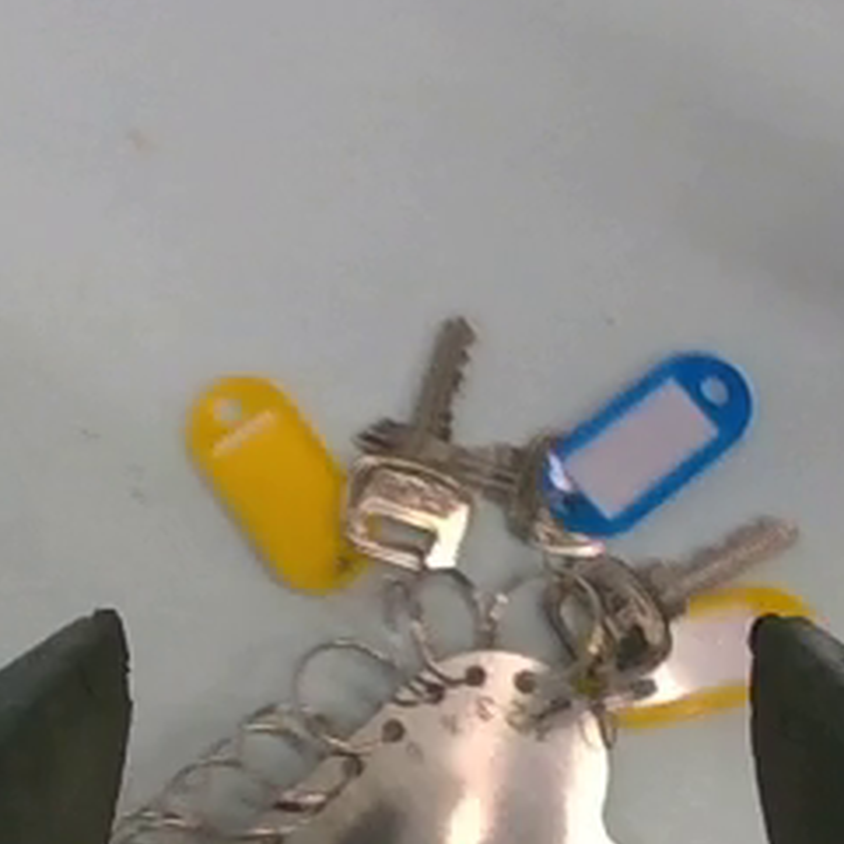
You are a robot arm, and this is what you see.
1. Would the centre of the photo get closer to the blue-tagged key at [684, 414] if the blue-tagged key at [684, 414] were nudged slightly leftward?
Yes.
2. In this frame rotated by 180 degrees, is the blue-tagged key at [684, 414] to the right or left of the yellow-tagged key at [253, 443]?
Left.
